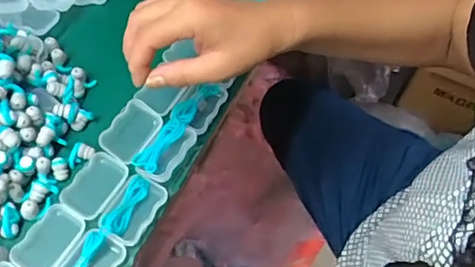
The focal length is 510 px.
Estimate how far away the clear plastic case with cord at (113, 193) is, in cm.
42.1
